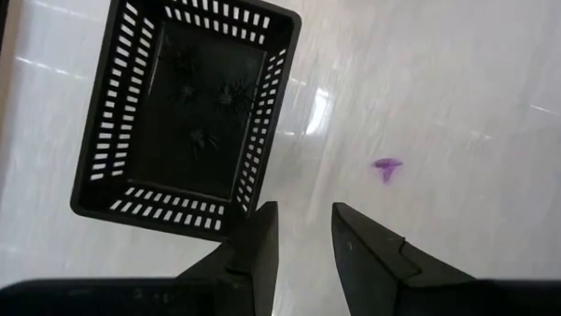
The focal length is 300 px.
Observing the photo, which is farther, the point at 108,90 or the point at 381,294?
the point at 108,90

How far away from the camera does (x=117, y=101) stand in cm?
19.9

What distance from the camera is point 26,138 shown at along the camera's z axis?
22.7cm

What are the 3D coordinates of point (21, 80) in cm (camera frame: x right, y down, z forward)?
(-19.3, -5.7, 22.3)

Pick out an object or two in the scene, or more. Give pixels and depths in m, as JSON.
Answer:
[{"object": "black basket", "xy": [188, 114], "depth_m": 0.236}]

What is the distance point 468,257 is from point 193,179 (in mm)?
267

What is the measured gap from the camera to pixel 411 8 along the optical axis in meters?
0.258

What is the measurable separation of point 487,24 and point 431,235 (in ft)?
0.640

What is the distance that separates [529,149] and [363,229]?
298 millimetres

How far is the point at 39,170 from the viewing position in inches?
9.06

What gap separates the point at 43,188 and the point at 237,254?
24.1 cm

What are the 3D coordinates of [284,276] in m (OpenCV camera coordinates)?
(0.003, 0.104, 0.265)

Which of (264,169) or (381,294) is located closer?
(381,294)

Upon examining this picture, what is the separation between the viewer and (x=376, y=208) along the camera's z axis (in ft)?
0.888

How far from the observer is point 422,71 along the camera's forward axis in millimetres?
264

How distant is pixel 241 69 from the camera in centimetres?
23.8

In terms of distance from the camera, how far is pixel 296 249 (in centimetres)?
26.4

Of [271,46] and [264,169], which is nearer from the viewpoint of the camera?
[264,169]
